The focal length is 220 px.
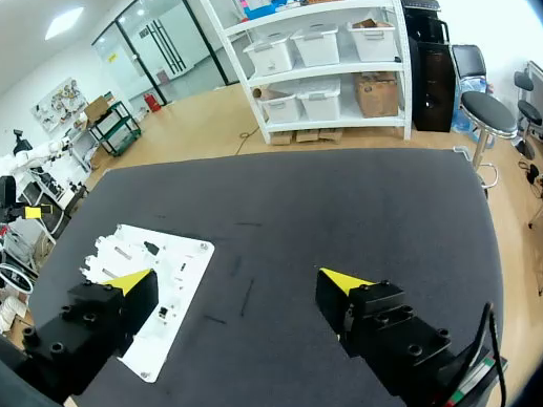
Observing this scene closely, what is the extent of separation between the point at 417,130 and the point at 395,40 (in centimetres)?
65.0

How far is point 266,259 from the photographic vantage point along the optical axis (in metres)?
0.32

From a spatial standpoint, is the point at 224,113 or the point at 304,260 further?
the point at 224,113

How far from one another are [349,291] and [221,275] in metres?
0.27

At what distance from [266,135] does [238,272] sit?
1.46 metres

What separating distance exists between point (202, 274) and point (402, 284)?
286 millimetres

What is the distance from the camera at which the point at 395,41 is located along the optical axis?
34.27 inches

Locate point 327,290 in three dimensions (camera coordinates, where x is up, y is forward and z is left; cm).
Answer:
(-4.0, 9.7, -2.7)

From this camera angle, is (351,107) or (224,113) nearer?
(351,107)

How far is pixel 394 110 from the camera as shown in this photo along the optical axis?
1.20m

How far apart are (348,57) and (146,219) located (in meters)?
1.40

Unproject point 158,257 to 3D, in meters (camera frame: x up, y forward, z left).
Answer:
(-0.102, 0.364, 0.206)

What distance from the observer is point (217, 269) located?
1.077 ft

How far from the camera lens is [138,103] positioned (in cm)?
348.1

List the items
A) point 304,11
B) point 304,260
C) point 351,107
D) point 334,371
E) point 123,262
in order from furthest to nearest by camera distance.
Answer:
1. point 351,107
2. point 304,11
3. point 123,262
4. point 304,260
5. point 334,371

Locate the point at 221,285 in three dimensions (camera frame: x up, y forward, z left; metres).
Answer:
(-0.123, 0.308, 0.072)

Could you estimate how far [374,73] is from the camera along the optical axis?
1.13 metres

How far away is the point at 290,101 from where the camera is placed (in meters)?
1.36

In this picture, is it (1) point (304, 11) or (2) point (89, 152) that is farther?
(2) point (89, 152)

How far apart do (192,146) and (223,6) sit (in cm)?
173.8

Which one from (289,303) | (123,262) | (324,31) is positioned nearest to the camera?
(289,303)

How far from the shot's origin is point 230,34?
106.5 cm

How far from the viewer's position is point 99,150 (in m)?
2.83
